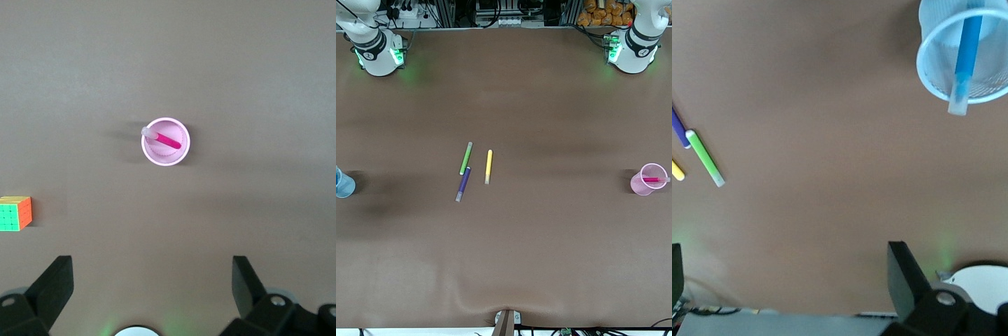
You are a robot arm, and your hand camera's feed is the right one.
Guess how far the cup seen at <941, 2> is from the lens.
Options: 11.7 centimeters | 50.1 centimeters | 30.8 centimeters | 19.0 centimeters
30.8 centimeters
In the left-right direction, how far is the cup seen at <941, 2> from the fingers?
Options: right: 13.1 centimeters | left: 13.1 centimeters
right: 13.1 centimeters
